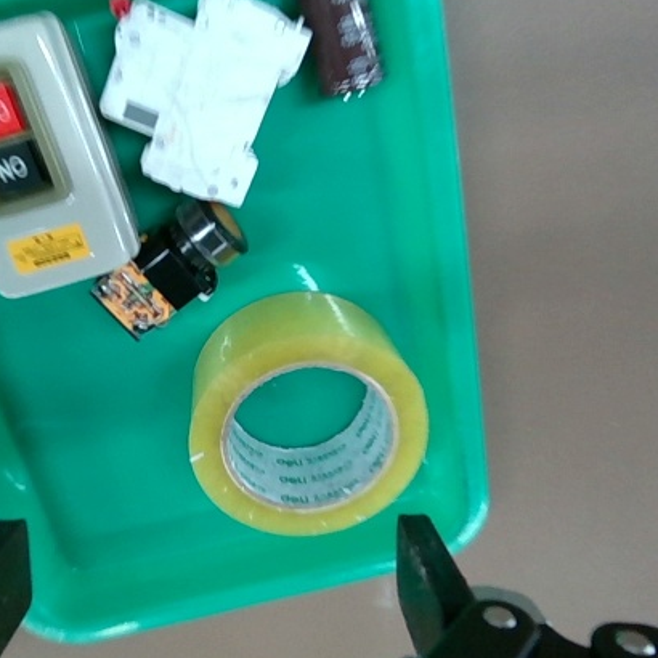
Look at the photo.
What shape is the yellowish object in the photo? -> It is a round ring with an open hole in the middle.
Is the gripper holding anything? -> No, the gripper's black jaws are open and nothing is held between them.
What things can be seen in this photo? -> A green tray holds a roll of clear yellowish tape, a grey switch box with red and black buttons, white plastic parts, a dark cylinder with metal pins, and a small black part with a circuit board, with black gripper jaws at the photo's edge.
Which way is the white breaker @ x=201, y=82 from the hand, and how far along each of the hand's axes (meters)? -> left: 0.011 m, up: 0.136 m, forward: 0.087 m
